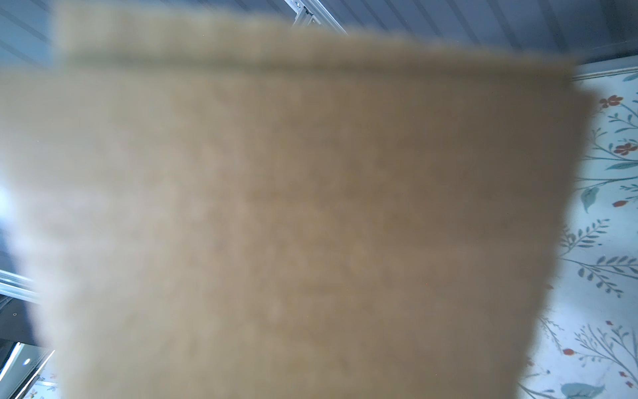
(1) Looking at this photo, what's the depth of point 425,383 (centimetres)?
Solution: It's 7.7 cm away.
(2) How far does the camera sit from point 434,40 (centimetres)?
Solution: Maybe 49.8 cm.
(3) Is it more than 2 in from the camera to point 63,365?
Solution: yep
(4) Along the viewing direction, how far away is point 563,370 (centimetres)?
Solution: 23.0 cm from the camera.
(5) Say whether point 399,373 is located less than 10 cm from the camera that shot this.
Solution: yep
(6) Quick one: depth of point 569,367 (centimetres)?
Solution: Around 22.8 cm.
